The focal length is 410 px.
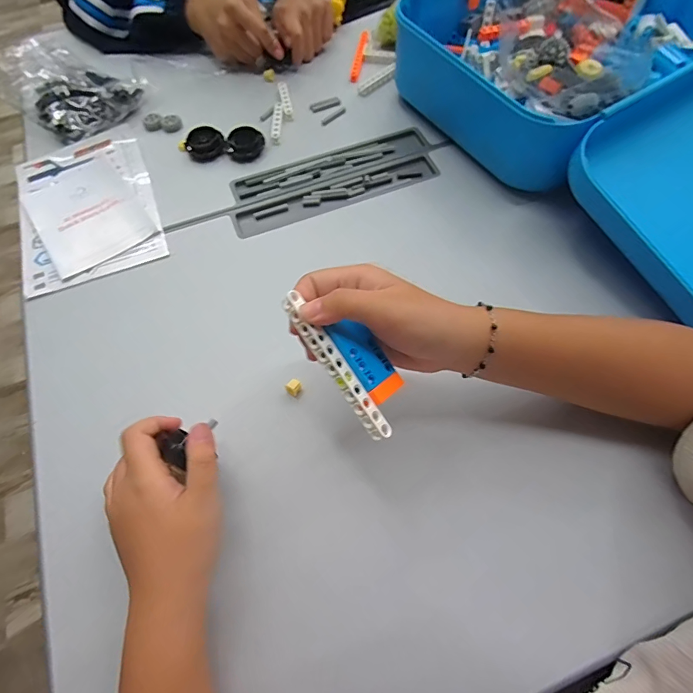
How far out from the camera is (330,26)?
0.58m

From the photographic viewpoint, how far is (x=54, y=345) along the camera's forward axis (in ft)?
1.23

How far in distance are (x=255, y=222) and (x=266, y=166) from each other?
86 mm

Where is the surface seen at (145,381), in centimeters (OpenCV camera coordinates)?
(-18.5, 3.3, 37.5)

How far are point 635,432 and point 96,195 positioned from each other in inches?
23.06

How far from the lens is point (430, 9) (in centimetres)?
50.0

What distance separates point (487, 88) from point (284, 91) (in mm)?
267

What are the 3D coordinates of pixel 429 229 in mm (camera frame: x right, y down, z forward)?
(92, -129, 460)

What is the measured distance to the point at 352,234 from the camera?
0.46 metres

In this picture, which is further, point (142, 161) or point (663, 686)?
point (142, 161)

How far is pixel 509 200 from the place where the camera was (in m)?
0.46

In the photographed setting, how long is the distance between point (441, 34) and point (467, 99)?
168mm

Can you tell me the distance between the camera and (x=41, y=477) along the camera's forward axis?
0.33 m

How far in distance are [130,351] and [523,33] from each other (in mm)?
597

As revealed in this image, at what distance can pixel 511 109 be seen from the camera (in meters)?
0.40

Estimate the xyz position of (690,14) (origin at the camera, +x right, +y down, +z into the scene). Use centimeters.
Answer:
(46.6, -44.7, 57.0)

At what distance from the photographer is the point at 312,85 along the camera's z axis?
0.55 m

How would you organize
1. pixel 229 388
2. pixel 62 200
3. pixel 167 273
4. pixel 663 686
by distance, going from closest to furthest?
pixel 663 686, pixel 229 388, pixel 167 273, pixel 62 200

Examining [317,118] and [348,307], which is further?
[317,118]

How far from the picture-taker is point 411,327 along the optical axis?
0.25 m

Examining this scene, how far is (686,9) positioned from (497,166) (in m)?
0.41

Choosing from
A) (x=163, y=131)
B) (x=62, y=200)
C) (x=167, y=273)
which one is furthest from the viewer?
(x=163, y=131)
